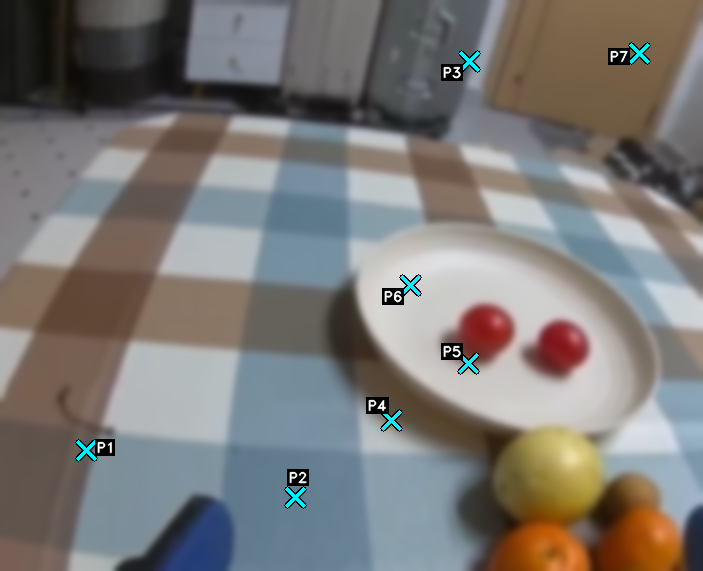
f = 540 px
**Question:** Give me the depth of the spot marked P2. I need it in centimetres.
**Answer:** 22.7 cm

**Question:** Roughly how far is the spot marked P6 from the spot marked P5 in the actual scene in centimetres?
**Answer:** 7.3 cm

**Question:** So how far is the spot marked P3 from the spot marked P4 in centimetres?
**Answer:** 175.1 cm

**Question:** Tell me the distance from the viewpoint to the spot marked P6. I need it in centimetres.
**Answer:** 35.7 cm

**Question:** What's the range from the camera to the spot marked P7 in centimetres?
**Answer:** 212.9 cm

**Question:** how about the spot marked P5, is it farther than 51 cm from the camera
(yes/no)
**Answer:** no

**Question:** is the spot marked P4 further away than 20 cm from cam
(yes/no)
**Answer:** yes

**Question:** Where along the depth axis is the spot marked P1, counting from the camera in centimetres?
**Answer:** 22.9 cm

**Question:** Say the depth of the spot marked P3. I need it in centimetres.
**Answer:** 175.3 cm

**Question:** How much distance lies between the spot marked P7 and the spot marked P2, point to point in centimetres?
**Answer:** 262.1 cm

